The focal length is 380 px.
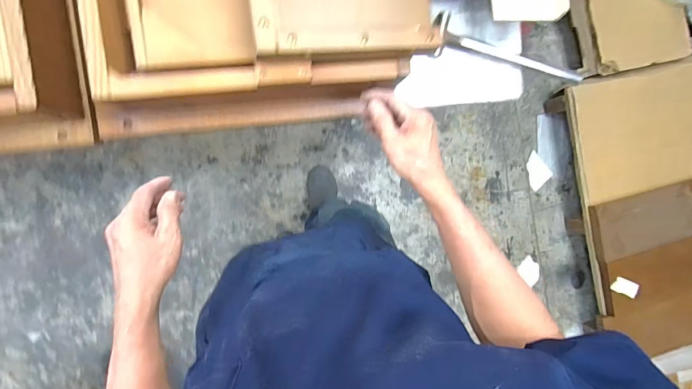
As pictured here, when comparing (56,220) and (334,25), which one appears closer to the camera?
(334,25)

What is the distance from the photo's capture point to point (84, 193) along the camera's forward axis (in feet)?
4.117

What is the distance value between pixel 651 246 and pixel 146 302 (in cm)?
162.4

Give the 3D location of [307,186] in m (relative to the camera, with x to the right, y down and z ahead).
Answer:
(-0.130, -0.027, 1.323)

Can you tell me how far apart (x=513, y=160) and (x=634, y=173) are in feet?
1.967

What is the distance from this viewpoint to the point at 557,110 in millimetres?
1394

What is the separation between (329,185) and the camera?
4.264 feet

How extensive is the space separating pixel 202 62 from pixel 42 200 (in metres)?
1.138

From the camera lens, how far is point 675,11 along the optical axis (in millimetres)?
1351

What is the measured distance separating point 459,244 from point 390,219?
0.990 metres

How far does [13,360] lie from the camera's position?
4.125 feet

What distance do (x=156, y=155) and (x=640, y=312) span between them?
1.792m

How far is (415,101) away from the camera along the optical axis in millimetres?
579

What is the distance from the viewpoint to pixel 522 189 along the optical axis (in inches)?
56.48

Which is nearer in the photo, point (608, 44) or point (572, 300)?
point (608, 44)

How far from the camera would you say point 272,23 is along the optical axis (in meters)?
0.375

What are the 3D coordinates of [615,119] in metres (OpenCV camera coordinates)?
(1.171, -0.323, 1.574)

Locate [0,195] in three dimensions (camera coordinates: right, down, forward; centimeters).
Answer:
(-107.2, 0.4, 123.7)

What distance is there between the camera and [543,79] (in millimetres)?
1407

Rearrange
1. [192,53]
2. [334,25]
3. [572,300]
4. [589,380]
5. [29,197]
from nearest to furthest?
[589,380] → [334,25] → [192,53] → [29,197] → [572,300]

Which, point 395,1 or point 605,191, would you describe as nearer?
point 395,1

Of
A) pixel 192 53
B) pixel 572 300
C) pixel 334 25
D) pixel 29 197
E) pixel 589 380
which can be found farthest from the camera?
pixel 572 300

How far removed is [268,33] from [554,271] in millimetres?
1511
